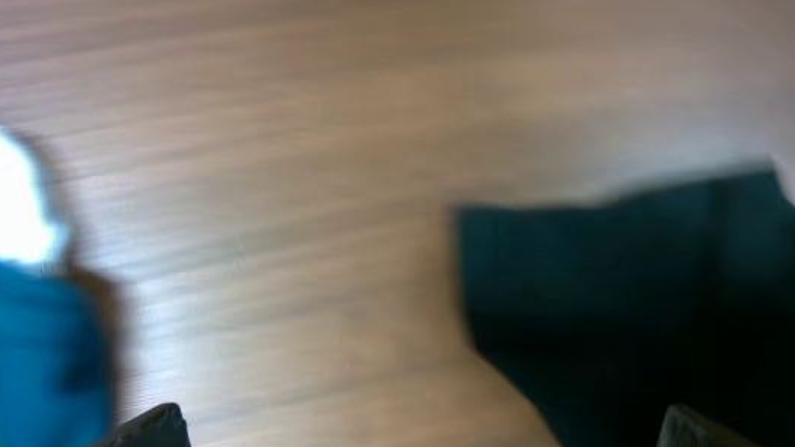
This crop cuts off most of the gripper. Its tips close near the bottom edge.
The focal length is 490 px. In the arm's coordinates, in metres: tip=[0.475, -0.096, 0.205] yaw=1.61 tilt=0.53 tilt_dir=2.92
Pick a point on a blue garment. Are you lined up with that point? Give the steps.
Blue garment: pixel (29, 336)
Where the gripper would land: (372, 326)
Gap right in the picture ≈ -0.171 m
Gap up in the picture ≈ -0.002 m
Picture right, in the arm's axes = (cos(yaw), sin(yaw)) = (cos(1.61), sin(1.61)) = (-0.039, 0.999)
Picture up, in the arm's axes = (-sin(yaw), cos(yaw)) = (-0.999, -0.039)
Move = gap right × picture right + gap up × picture up = -0.171 × (-0.039, 0.999) + (-0.002) × (-0.999, -0.039) = (0.009, -0.171) m
Goal = tip + move = (0.475, -0.096) + (0.009, -0.171) = (0.484, -0.267) m
Length of the move = √(0.009² + (-0.171)²) = 0.171 m
Lined up (within 0.02 m)? 0.171 ≥ 0.02, so no
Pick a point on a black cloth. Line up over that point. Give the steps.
Black cloth: pixel (672, 297)
Where the gripper would land: (372, 326)
Gap right in the picture ≈ 0.208 m
Gap up in the picture ≈ 0.020 m
Picture right, in the arm's axes = (cos(yaw), sin(yaw)) = (cos(1.61), sin(1.61)) = (-0.039, 0.999)
Picture up, in the arm's axes = (-sin(yaw), cos(yaw)) = (-0.999, -0.039)
Move = gap right × picture right + gap up × picture up = 0.208 × (-0.039, 0.999) + 0.020 × (-0.999, -0.039) = (-0.028, 0.207) m
Goal = tip + move = (0.475, -0.096) + (-0.028, 0.207) = (0.447, 0.111) m
Length of the move = √((-0.028)² + 0.207²) = 0.209 m
Lined up to begin with (within 0.02 m)? 0.209 ≥ 0.02, so no
